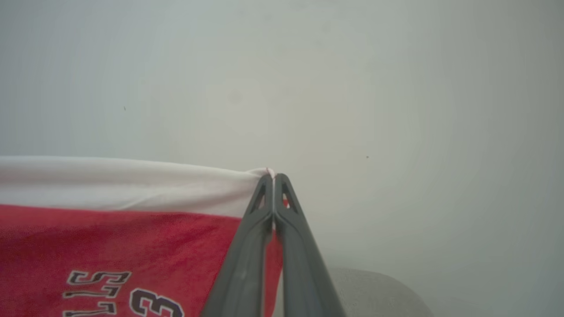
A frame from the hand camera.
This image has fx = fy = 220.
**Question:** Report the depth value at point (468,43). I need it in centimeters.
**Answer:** The camera is 42.3 centimeters from point (468,43).

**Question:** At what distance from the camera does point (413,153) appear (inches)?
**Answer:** Approximately 18.9 inches.

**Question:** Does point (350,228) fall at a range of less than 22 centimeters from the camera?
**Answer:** no

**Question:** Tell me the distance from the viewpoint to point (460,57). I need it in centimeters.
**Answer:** Around 43.2 centimeters.

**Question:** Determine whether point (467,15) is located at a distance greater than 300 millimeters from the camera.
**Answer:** yes

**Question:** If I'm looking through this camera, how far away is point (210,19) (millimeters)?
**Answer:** I'd estimate 450 millimeters.

